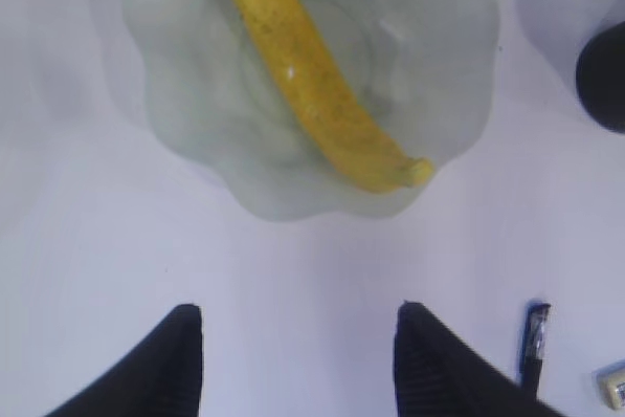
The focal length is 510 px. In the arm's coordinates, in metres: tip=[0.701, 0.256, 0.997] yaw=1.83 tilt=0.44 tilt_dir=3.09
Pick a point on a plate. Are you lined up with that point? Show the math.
Plate: pixel (409, 36)
Going straight down, the gripper lands at: (246, 267)
Gap right in the picture ~ 0.107 m
Gap up in the picture ~ 0.157 m
Picture right, in the arm's axes = (cos(yaw), sin(yaw)) = (cos(1.83), sin(1.83)) = (-0.256, 0.967)
Picture up, in the arm's axes = (-sin(yaw), cos(yaw)) = (-0.967, -0.256)
Move = gap right * picture right + gap up * picture up = 0.107 * (-0.256, 0.967) + 0.157 * (-0.967, -0.256) = (-0.179, 0.063) m
New position = tip + move = (0.701, 0.256) + (-0.179, 0.063) = (0.522, 0.319) m
Length of the move = sqrt((-0.179)**2 + 0.063**2) = 0.190 m
Lined up (within 0.02 m)? 0.190 >= 0.02, so no
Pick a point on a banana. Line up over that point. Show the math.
Banana: pixel (286, 38)
Going straight down, the gripper lands at: (246, 267)
Gap right in the picture ~ 0.019 m
Gap up in the picture ~ 0.141 m
Picture right, in the arm's axes = (cos(yaw), sin(yaw)) = (cos(1.83), sin(1.83)) = (-0.256, 0.967)
Picture up, in the arm's axes = (-sin(yaw), cos(yaw)) = (-0.967, -0.256)
Move = gap right * picture right + gap up * picture up = 0.019 * (-0.256, 0.967) + 0.141 * (-0.967, -0.256) = (-0.141, -0.018) m
New position = tip + move = (0.701, 0.256) + (-0.141, -0.018) = (0.560, 0.238) m
Length of the move = sqrt((-0.141)**2 + (-0.018)**2) = 0.142 m
Lined up to begin with (within 0.02 m)? 0.142 >= 0.02, so no
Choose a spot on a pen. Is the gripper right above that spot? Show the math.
Pen: pixel (537, 313)
Going straight down, the gripper lands at: (246, 267)
Gap right in the picture ~ 0.201 m
Gap up in the picture ~ -0.031 m
Picture right, in the arm's axes = (cos(yaw), sin(yaw)) = (cos(1.83), sin(1.83)) = (-0.256, 0.967)
Picture up, in the arm's axes = (-sin(yaw), cos(yaw)) = (-0.967, -0.256)
Move = gap right * picture right + gap up * picture up = 0.201 * (-0.256, 0.967) + (-0.031) * (-0.967, -0.256) = (-0.021, 0.202) m
New position = tip + move = (0.701, 0.256) + (-0.021, 0.202) = (0.680, 0.458) m
Length of the move = sqrt((-0.021)**2 + 0.202**2) = 0.203 m
Lined up (within 0.02 m)? 0.203 >= 0.02, so no
